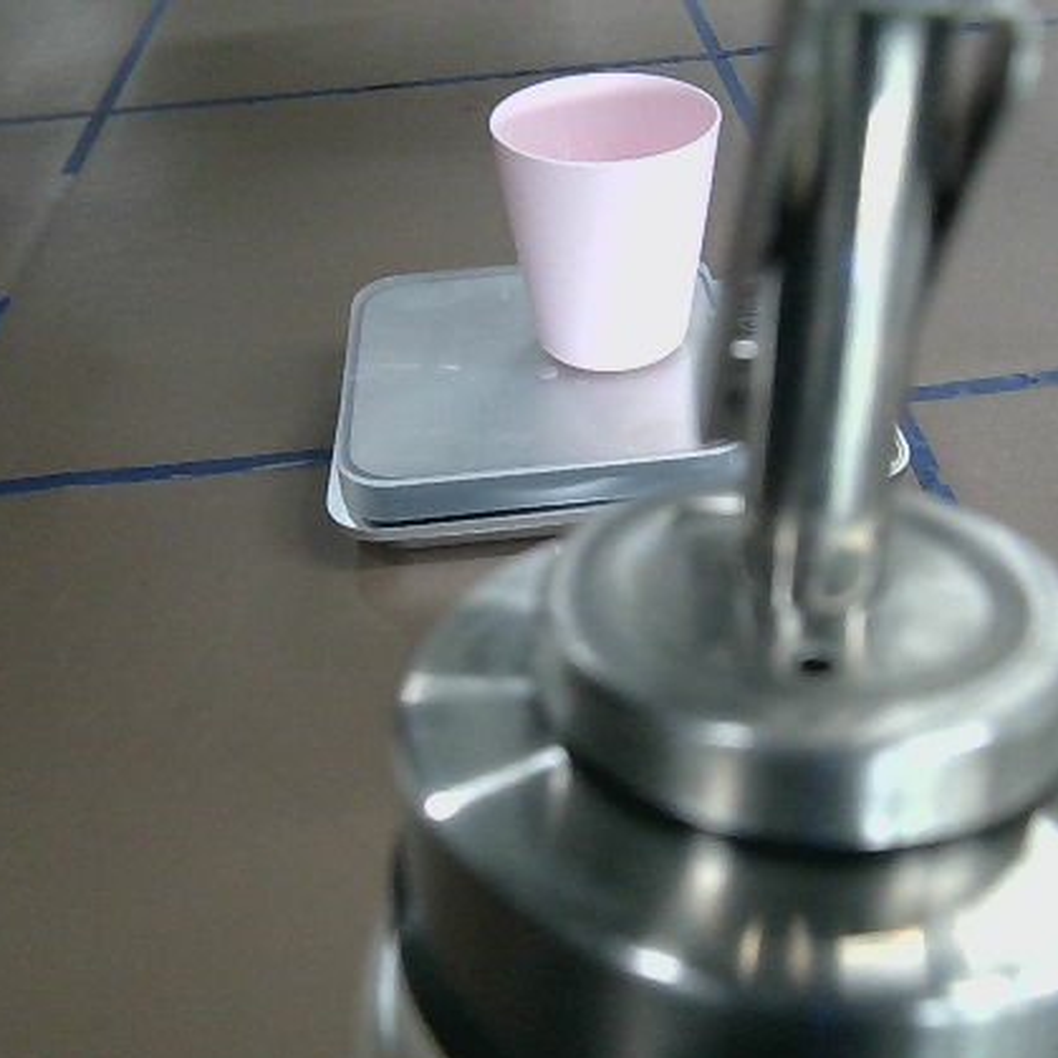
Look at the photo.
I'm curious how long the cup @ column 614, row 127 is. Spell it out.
Ten centimetres.

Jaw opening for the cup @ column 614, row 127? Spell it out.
Six centimetres.

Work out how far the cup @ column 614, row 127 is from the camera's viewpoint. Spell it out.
Forty-two centimetres.

